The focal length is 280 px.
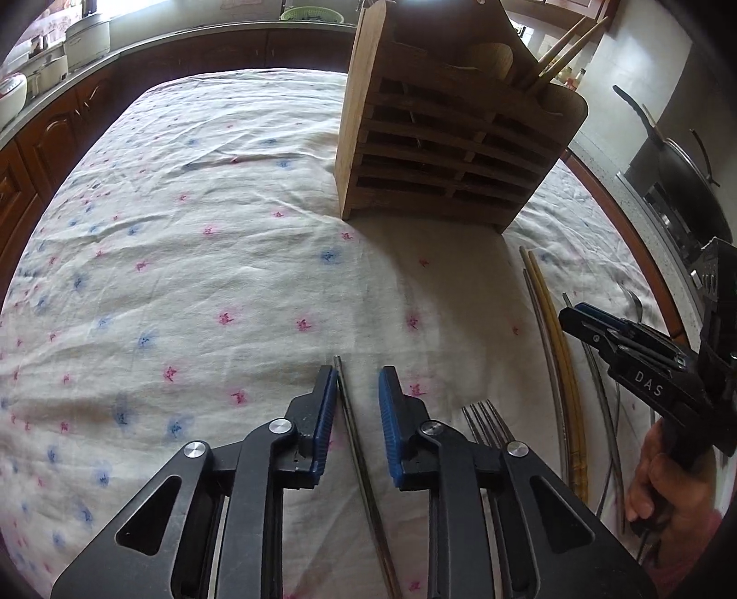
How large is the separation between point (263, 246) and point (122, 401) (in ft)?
0.38

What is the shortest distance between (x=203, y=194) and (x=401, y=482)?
0.656 feet

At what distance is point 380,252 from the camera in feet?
0.56

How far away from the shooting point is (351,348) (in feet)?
0.44

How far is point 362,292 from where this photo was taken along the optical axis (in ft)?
0.50

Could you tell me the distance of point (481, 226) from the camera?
0.21 m

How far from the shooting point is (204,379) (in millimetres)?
112

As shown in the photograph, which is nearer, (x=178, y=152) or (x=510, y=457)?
(x=510, y=457)

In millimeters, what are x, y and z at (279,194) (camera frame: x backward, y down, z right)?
(-179, -73, -51)

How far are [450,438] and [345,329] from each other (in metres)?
0.08

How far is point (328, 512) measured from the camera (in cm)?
9.4

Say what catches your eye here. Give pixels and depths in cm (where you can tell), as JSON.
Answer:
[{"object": "wooden utensil holder", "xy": [442, 138], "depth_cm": 13.3}, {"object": "fork", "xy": [488, 422], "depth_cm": 12.7}, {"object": "cloth-covered table", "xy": [184, 258], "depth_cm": 14.0}, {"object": "black pan", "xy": [682, 161]}, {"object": "metal chopstick", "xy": [355, 438], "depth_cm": 11.4}]

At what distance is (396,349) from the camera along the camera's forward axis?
139 mm

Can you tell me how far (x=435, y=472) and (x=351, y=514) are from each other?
56 millimetres

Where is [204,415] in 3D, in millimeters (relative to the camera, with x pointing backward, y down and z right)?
(-104, 49, -65)

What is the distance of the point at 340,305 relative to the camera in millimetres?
145

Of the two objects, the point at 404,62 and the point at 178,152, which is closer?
the point at 404,62

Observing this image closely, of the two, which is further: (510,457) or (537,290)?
(537,290)
